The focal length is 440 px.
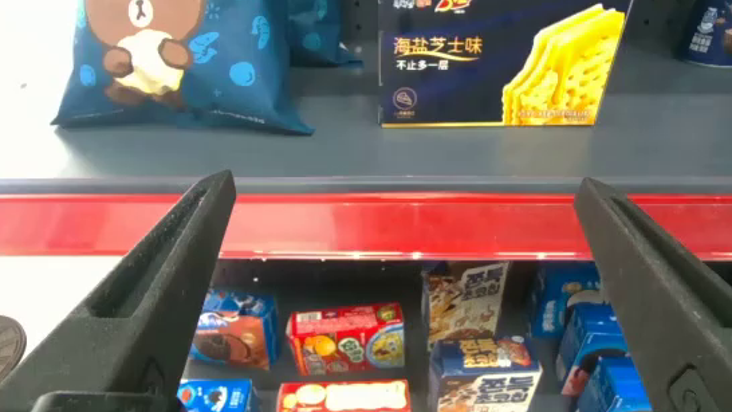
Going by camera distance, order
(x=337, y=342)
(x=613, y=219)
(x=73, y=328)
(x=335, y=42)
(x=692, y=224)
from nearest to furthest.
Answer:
(x=73, y=328) → (x=613, y=219) → (x=692, y=224) → (x=335, y=42) → (x=337, y=342)

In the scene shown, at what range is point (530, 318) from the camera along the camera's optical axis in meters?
0.654

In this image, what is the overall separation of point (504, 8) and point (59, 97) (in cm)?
33.9

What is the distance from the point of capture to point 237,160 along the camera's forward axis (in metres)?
0.307

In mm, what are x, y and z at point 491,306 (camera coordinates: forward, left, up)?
(607, -174, -139)

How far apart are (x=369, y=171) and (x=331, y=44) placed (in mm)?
197

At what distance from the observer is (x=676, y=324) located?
0.266 feet

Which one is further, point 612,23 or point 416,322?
point 416,322

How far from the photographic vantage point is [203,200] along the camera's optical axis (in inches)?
4.31

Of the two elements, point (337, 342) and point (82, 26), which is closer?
point (82, 26)

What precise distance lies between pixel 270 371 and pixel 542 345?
385 millimetres

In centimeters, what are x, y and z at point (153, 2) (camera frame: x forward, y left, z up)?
(28.9, 13.6, 13.1)

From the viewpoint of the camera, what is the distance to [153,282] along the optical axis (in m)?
0.085

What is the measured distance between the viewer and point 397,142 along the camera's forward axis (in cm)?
32.1

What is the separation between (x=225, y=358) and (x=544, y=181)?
49.8 centimetres

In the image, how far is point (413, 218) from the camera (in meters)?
0.274

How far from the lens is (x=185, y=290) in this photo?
0.095 m

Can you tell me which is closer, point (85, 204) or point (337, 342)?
point (85, 204)

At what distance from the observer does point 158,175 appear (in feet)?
0.974

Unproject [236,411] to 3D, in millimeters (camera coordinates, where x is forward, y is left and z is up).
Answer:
(481, 140, -224)

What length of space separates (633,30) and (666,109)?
0.187 meters

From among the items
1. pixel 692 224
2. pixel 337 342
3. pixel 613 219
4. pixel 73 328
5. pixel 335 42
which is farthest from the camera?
pixel 337 342

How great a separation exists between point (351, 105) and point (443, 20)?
10.8 cm
